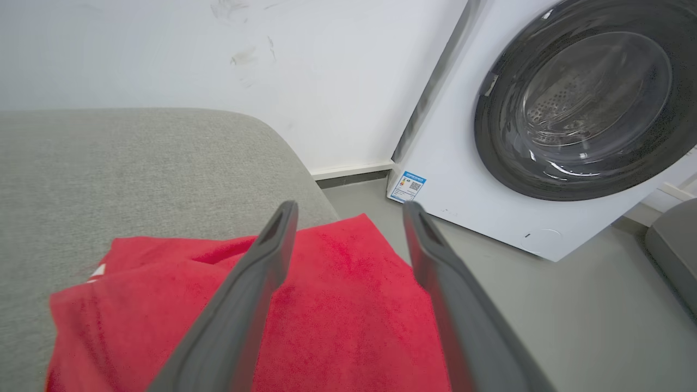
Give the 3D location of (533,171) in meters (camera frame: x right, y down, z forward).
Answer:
(0.452, -0.053, 0.633)

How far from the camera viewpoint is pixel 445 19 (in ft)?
1.864

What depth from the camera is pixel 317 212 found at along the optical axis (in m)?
0.275

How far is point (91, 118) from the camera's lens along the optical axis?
266 mm

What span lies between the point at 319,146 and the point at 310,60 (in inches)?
8.47

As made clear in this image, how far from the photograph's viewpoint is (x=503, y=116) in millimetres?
575

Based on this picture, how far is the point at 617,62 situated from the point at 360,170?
2.012ft

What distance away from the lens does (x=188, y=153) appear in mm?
268

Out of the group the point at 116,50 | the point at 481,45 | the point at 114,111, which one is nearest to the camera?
the point at 114,111

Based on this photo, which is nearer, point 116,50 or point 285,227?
point 285,227

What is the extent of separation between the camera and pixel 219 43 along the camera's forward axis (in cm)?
43.1

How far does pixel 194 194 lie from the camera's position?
230 millimetres

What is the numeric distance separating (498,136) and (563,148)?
16.7 centimetres

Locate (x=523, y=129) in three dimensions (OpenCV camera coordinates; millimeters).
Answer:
(399, -147, 594)

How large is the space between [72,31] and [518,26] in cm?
71.4

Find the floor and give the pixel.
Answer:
(572, 316)

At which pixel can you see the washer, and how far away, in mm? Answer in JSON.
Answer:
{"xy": [545, 136], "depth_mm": 611}

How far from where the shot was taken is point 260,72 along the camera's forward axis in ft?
1.614

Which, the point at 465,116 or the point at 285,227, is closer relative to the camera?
the point at 285,227
